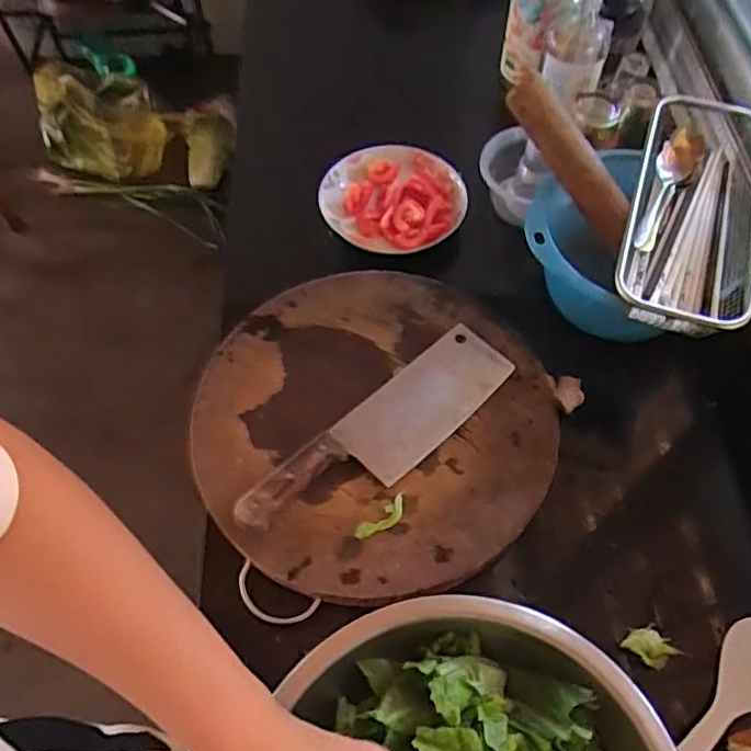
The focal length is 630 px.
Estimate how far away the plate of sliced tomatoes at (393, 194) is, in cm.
77.9
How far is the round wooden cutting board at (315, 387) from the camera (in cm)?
61.4
